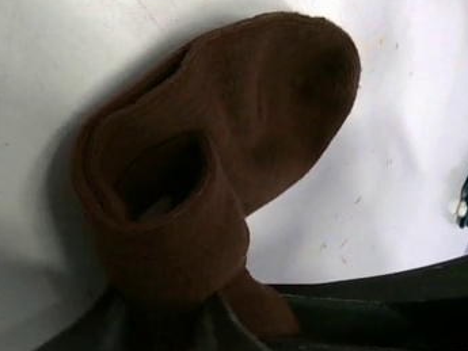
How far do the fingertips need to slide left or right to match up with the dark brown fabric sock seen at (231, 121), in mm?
Should be 18mm to the right.
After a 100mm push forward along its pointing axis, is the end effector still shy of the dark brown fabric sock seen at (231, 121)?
No
